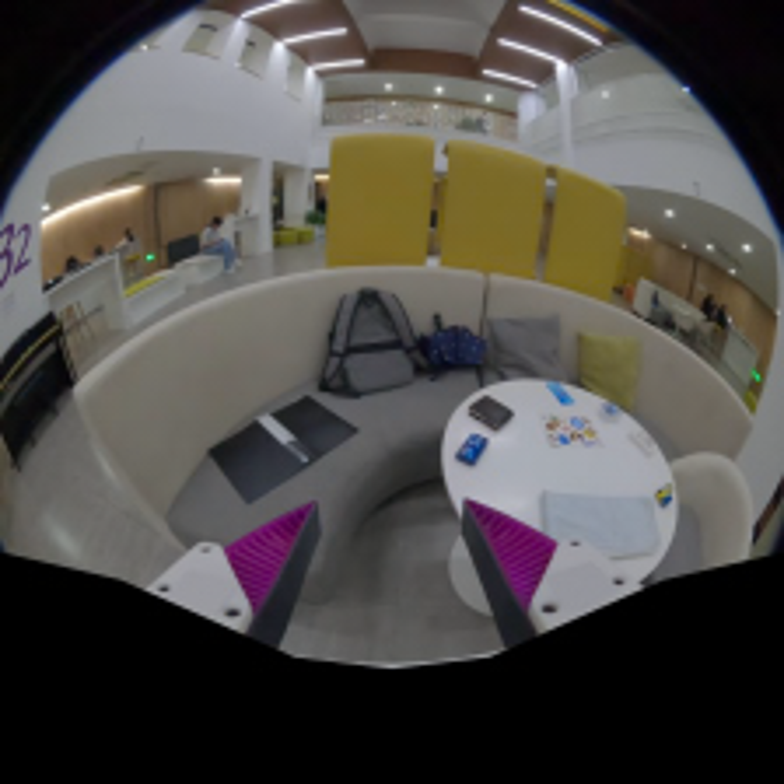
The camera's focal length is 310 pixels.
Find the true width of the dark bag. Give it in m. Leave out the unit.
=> 0.417
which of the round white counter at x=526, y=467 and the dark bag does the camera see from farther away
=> dark bag
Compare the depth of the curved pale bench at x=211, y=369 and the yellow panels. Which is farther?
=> yellow panels
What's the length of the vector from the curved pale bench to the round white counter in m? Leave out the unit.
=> 1.037
